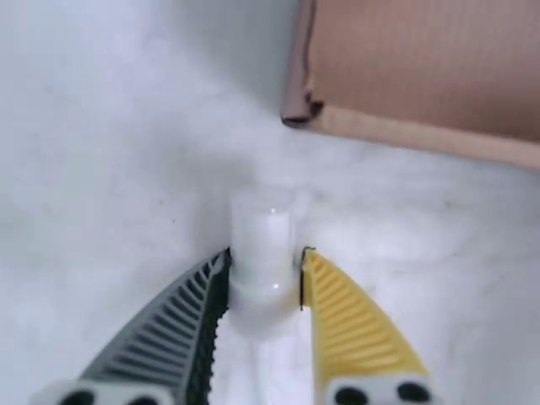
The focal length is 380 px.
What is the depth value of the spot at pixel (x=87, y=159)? 13.4 cm.
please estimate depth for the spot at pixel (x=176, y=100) 13.2 cm.
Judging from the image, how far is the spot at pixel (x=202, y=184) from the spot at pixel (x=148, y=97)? 3.5 cm.
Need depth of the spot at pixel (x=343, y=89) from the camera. 13.2 cm.
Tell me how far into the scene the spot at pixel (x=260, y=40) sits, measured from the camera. 13.0 cm.
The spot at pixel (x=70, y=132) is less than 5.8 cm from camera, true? No.
